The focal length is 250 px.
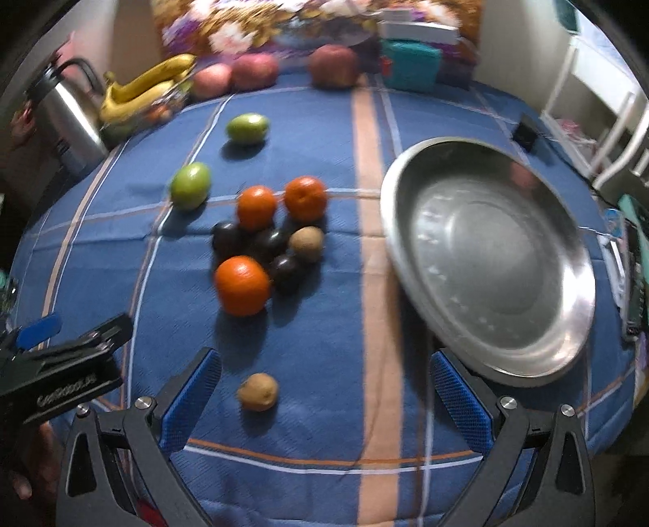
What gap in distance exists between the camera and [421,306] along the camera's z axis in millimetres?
133

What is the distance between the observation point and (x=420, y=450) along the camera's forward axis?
0.127 m

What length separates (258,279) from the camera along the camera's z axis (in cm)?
14.9

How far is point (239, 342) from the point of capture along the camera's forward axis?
0.529 feet

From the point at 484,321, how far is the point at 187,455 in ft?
0.794

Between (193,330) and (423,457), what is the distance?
0.187 m

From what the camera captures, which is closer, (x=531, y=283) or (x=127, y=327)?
(x=127, y=327)

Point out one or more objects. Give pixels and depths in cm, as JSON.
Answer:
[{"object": "lone small brown fruit", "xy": [257, 391], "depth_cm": 13.3}, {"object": "steel basin", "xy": [487, 260], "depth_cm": 17.7}]

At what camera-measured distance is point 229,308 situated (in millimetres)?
150

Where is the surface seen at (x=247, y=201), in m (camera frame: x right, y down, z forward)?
(-0.056, -0.057, 0.172)

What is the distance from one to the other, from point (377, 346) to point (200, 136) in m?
0.321

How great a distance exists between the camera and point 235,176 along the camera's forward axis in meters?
0.221

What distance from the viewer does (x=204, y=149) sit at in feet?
0.809

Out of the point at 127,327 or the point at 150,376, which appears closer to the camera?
the point at 127,327

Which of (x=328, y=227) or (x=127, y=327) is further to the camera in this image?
(x=328, y=227)

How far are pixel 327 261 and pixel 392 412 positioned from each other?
11.5 centimetres

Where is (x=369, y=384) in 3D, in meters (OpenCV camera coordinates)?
(0.030, 0.068, 0.147)

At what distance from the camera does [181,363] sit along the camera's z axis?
155mm
